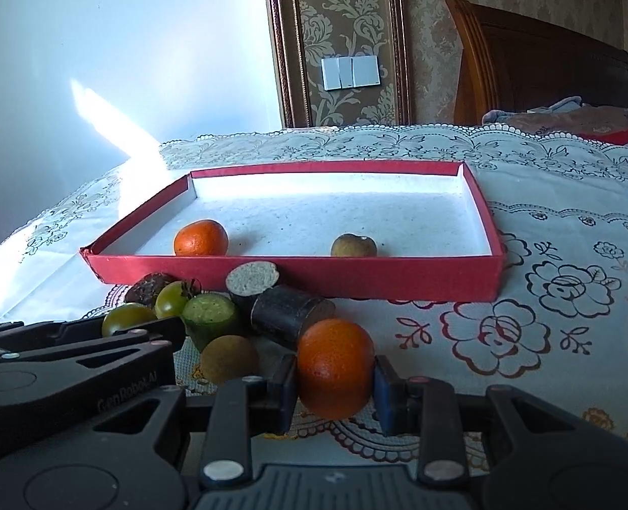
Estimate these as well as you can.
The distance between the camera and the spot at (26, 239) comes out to 43.8 cm.
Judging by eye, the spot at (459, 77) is 111.9 cm from the camera.
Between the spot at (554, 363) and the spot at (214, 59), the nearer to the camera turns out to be the spot at (554, 363).
